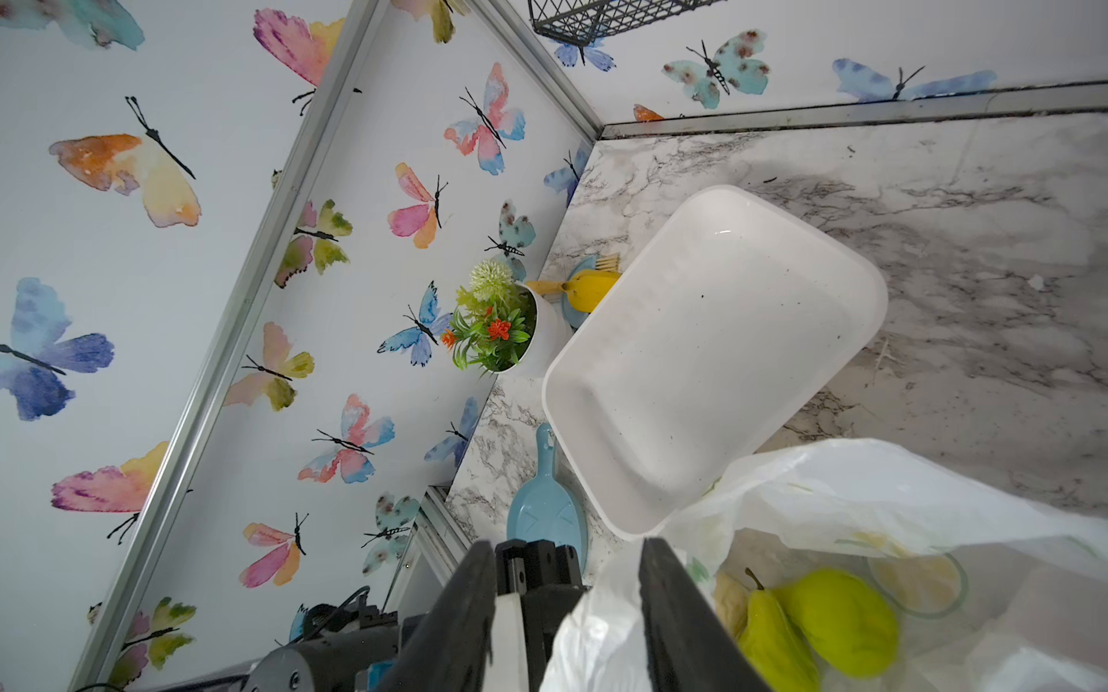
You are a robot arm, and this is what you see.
* **the white tray @ <744, 306> real-world length:** 35.0 centimeters
* **the white tray @ <744, 306> real width:** 24.2 centimeters
* **depth reading for the white tray @ <744, 306>:** 46.3 centimeters
* **depth of the green pear @ <837, 609>:** 29.9 centimeters
